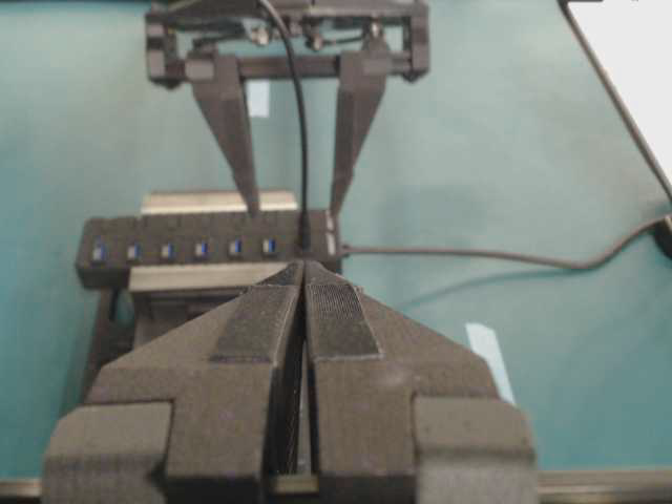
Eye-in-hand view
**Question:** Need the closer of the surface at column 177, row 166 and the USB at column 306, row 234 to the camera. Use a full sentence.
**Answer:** Weighing the surface at column 177, row 166 against the USB at column 306, row 234 for camera distance, the nearer is the USB at column 306, row 234.

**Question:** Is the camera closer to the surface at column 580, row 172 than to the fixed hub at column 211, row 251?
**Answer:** nope

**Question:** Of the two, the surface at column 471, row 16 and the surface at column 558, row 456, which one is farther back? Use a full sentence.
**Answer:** Looking at the surface at column 471, row 16 and the surface at column 558, row 456, the one further back is the surface at column 471, row 16.

